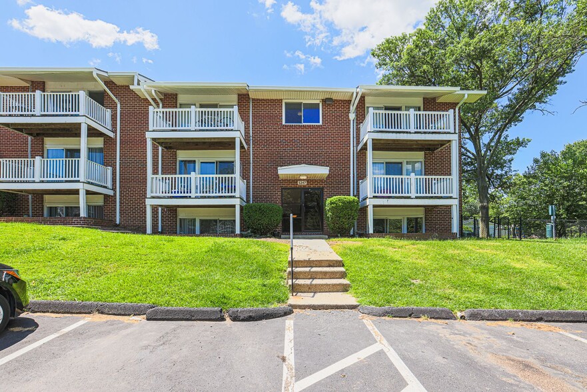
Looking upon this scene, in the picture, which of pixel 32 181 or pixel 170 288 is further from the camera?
pixel 32 181

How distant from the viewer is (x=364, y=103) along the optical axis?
1445 centimetres

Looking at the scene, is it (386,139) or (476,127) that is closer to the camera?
(386,139)

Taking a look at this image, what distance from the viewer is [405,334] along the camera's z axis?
434 centimetres

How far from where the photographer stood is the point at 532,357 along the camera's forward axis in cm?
373

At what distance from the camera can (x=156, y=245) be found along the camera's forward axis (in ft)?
27.3

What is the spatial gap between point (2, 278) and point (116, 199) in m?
10.4

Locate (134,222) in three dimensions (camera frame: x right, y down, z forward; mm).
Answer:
(-7078, 1170, 13742)

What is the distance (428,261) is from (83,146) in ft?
42.7

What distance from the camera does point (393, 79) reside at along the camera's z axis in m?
20.5

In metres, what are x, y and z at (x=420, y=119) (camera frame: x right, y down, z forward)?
(5.39, -3.26, 13.09)

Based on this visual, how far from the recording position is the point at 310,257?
287 inches

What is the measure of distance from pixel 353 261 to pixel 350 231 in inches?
214

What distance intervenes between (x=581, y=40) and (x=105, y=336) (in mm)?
13532

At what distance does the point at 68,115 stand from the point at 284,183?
29.9 ft

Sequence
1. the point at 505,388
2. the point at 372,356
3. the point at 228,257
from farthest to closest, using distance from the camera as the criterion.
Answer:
the point at 228,257 → the point at 372,356 → the point at 505,388

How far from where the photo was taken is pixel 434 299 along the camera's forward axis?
5.52 m

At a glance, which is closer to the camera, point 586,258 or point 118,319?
point 118,319

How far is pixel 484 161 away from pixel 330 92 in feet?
38.2

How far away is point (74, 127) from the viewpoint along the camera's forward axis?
42.5ft

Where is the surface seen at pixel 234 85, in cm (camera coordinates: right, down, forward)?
(-249, -471, 1313)

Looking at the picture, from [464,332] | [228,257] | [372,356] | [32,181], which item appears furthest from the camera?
[32,181]

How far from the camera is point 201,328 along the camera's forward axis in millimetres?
4457
